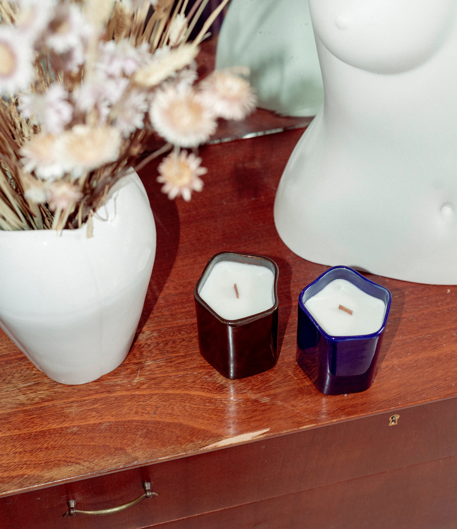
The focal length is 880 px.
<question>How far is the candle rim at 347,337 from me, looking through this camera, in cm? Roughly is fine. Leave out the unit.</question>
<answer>76</answer>
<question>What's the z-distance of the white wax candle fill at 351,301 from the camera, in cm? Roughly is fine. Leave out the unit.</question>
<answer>82</answer>
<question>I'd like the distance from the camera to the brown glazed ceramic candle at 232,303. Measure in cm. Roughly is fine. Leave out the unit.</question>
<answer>81</answer>
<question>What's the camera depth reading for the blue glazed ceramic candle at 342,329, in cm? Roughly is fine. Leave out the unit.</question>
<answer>80</answer>
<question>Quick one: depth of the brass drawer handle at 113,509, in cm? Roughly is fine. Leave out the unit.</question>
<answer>84</answer>
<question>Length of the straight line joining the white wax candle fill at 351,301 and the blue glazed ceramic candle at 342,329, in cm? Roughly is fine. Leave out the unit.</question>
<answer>3</answer>
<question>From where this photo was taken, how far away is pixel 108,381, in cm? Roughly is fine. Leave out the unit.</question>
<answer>84</answer>
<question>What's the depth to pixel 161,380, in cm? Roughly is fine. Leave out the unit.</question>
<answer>83</answer>
